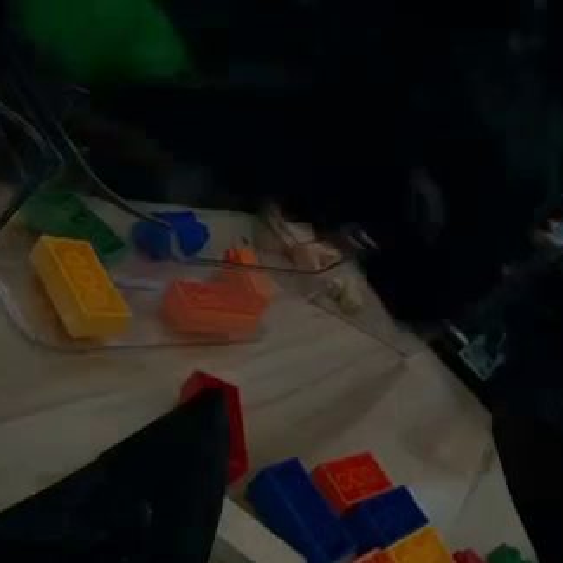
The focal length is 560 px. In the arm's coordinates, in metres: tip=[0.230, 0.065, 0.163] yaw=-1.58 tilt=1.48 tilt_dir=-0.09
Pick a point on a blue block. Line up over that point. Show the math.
Blue block: pixel (298, 517)
Spot straight below the gripper: below the image
Error right in the image ≈ 0.103 m
Error up in the image ≈ 0.145 m
Image right, in the arm's axes = (cos(yaw), sin(yaw)) = (cos(-1.58), sin(-1.58)) = (-0.009, -1.000)
Image up, in the arm's axes = (-sin(yaw), cos(yaw)) = (1.000, -0.009)
Move = error right * image right + error up * image up = 0.103 * (-0.009, -1.000) + 0.145 * (1.000, -0.009) = (0.144, -0.104) m
Target = tip + move = (0.230, 0.065) + (0.144, -0.104) = (0.374, -0.039) m
Length of the move = sqrt(0.144^2 + (-0.104)^2) = 0.178 m
Lined up to begin with (within 0.02 m)? 0.178 >= 0.02, so no
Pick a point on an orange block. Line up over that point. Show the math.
Orange block: pixel (349, 478)
Spot straight below the gripper: below the image
Error right in the image ≈ 0.139 m
Error up in the image ≈ 0.197 m
Image right, in the arm's axes = (cos(yaw), sin(yaw)) = (cos(-1.58), sin(-1.58)) = (-0.009, -1.000)
Image up, in the arm's axes = (-sin(yaw), cos(yaw)) = (1.000, -0.009)
Move = error right * image right + error up * image up = 0.139 * (-0.009, -1.000) + 0.197 * (1.000, -0.009) = (0.196, -0.141) m
Target = tip + move = (0.230, 0.065) + (0.196, -0.141) = (0.426, -0.076) m
Length of the move = sqrt(0.196^2 + (-0.141)^2) = 0.241 m
Lined up to begin with (within 0.02 m)? 0.241 >= 0.02, so no
